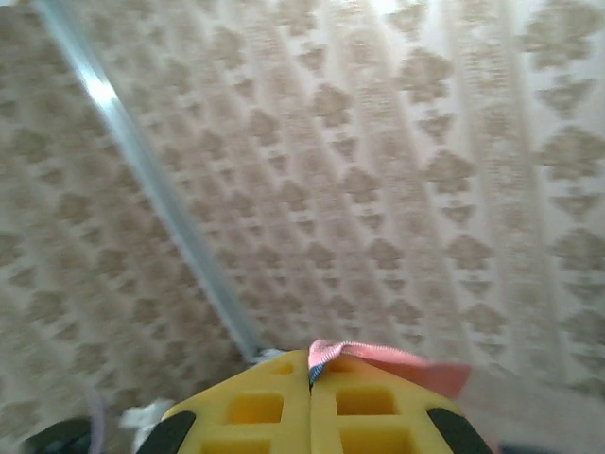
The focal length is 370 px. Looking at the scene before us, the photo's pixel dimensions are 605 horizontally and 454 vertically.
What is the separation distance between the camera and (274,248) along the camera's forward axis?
2.627 ft

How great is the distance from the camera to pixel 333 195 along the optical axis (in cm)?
64.1

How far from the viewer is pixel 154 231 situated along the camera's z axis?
0.869 metres

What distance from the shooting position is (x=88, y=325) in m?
0.744

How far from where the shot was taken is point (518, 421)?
60.6cm

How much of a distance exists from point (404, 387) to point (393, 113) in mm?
489

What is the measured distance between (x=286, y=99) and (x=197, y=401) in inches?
22.42

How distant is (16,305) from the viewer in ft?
2.145

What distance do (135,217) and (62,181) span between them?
162 mm

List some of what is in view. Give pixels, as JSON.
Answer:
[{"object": "pink hem", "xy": [378, 357]}]

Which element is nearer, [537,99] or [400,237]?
[537,99]

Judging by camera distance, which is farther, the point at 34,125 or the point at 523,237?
the point at 34,125

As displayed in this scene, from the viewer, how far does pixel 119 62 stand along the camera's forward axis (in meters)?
0.729

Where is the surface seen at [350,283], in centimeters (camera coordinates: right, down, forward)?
(8.9, 11.2, 73.6)

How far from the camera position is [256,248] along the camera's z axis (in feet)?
2.740

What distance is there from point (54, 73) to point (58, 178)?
21.0 centimetres

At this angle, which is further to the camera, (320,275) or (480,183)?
(320,275)

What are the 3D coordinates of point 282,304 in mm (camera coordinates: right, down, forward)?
(-56, 188, 899)
